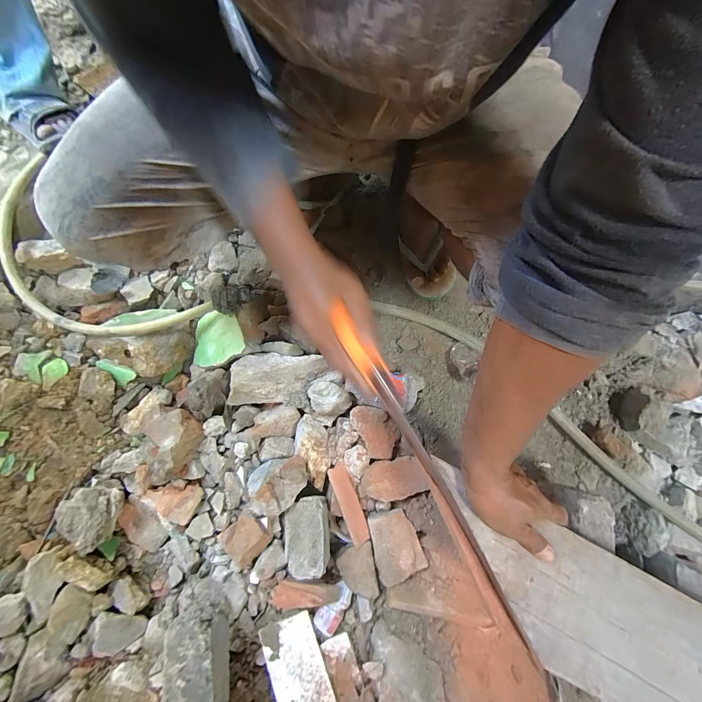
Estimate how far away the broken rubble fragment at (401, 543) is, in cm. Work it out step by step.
Opposite edges: (377, 513), (404, 581)
Actual size ≈ 12.5 cm
Size in pixels = √((404 - 377)² + (581 - 513)²) = 73 px
Focal length ≈ 320 px
Depth = focal length × actual size / size in pixels = 320 × 12.5 / 73 = 54.8 cm
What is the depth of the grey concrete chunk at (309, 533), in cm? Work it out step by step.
Opposite edges: (305, 496), (307, 581)
Actual size ≈ 14.0 cm
Size in pixels = √((307 - 305)² + (581 - 496)²) = 85 px
Depth = focal length × actual size / size in pixels = 320 × 14.0 / 85 = 52.7 cm
